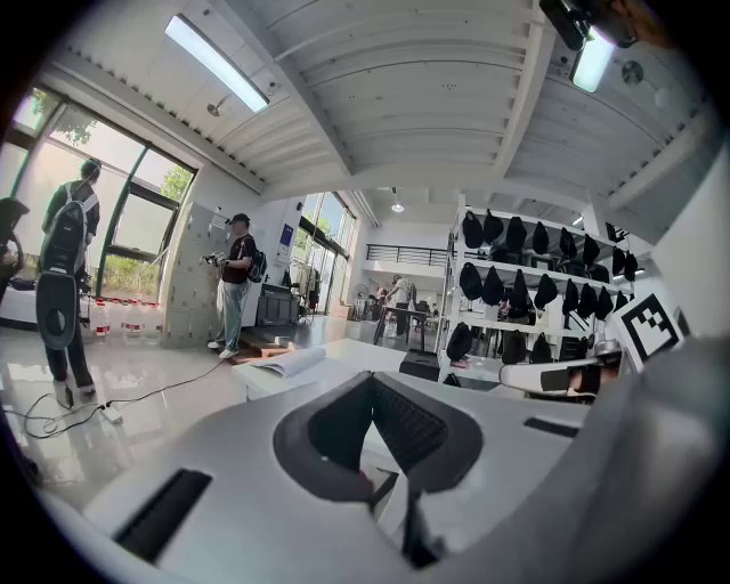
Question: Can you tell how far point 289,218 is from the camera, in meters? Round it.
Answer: Approx. 3.54 meters.

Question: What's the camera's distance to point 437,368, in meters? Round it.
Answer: Approx. 0.52 meters.

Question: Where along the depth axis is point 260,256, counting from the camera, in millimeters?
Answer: Approx. 1975 millimeters.

